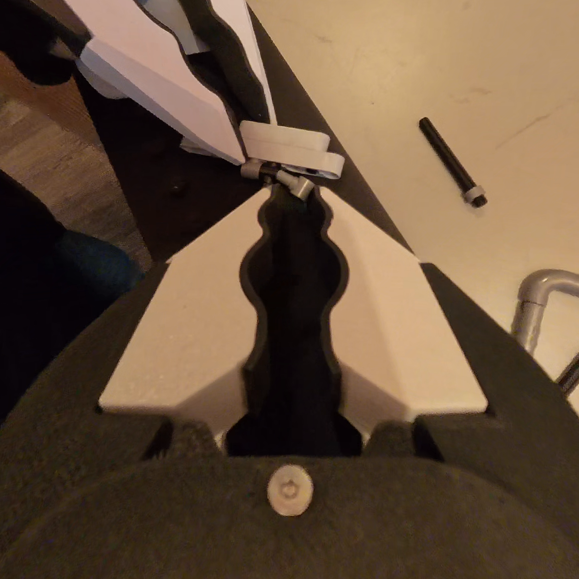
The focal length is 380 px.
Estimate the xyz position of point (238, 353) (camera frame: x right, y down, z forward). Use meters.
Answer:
(-0.009, 0.011, 0.075)

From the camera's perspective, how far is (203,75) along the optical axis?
0.166m

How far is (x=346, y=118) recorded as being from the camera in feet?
0.565

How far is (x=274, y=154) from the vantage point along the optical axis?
149mm

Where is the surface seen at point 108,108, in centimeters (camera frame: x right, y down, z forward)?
(-9.0, -9.2, 17.8)

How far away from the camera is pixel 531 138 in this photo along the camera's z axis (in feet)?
0.505

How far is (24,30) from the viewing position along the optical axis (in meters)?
0.113

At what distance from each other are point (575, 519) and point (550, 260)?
0.406 ft

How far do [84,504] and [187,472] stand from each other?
12 mm

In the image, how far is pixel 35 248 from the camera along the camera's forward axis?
0.816 feet

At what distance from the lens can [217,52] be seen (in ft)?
0.457

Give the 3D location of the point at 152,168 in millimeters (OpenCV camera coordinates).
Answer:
(-63, -58, 171)

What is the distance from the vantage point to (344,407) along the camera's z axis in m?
0.078

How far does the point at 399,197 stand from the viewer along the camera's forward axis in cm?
16.5
